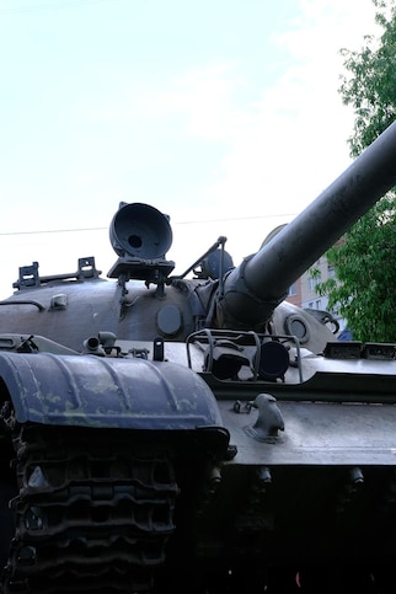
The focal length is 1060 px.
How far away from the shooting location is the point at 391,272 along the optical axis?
55.0 ft

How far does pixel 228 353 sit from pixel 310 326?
267cm

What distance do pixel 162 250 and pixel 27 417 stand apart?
13.7 feet

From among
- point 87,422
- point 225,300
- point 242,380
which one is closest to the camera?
point 87,422

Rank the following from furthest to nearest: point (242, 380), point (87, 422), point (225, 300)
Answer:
1. point (225, 300)
2. point (242, 380)
3. point (87, 422)

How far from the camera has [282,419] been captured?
21.0 ft

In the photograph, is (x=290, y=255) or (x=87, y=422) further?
(x=290, y=255)

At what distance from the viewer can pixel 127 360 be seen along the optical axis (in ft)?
20.0

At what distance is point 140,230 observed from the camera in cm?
919

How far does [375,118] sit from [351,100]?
760 millimetres

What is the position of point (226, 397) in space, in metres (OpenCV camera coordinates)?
(0.19, 0.66, 6.91)

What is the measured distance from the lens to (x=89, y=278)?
10.1 m

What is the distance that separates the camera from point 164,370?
5.98 meters

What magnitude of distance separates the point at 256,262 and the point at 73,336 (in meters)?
1.84

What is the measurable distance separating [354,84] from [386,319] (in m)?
4.24

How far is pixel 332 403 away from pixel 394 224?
10.4m

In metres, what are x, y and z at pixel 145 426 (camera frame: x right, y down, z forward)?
(-0.27, 0.66, 5.40)

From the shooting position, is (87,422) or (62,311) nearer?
(87,422)

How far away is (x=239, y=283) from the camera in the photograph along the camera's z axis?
8.11 m

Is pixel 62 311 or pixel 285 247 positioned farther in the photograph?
pixel 62 311

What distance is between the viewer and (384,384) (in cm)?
738

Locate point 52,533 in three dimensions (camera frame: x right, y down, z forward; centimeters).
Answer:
(-72, 117, 522)

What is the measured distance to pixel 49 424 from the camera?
17.0 feet
